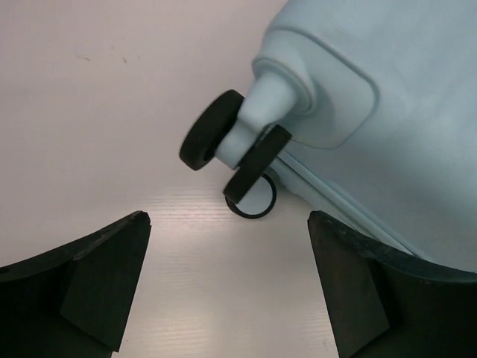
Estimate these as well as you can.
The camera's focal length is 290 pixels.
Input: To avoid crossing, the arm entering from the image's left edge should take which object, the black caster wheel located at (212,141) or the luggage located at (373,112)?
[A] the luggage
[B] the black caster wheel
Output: [B] the black caster wheel
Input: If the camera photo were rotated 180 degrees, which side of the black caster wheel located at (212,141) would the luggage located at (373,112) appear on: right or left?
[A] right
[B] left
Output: [B] left
